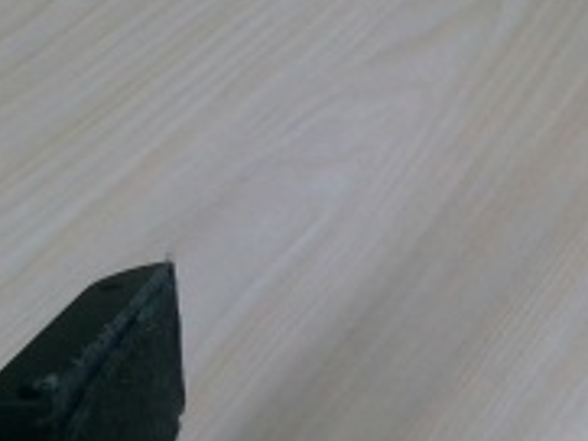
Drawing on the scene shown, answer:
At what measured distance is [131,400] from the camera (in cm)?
8.1

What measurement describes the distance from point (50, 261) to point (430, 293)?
0.410 ft

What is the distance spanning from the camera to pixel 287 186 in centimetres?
25.2

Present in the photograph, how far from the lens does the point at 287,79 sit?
273 mm

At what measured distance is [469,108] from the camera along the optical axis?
26.9cm

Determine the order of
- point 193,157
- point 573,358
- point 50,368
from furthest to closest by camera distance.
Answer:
point 193,157 → point 573,358 → point 50,368

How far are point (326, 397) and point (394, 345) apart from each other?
28 mm

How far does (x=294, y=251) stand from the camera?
0.788ft

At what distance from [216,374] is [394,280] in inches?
2.61

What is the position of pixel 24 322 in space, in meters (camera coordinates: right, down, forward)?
(-0.083, 0.032, 0.227)

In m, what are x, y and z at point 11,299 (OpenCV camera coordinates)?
(-0.088, 0.025, 0.231)

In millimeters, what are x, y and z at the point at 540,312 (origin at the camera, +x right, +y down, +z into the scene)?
(84, 31, 231)

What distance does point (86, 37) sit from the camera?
280mm

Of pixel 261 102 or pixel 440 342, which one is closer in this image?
pixel 440 342

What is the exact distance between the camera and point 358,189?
0.826 feet

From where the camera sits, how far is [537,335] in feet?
0.745

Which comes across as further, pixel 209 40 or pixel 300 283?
pixel 209 40

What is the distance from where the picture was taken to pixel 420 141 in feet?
0.859

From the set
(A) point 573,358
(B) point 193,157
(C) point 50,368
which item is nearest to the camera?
(C) point 50,368

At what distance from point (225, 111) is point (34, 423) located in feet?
0.682

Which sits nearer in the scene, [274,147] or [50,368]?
[50,368]
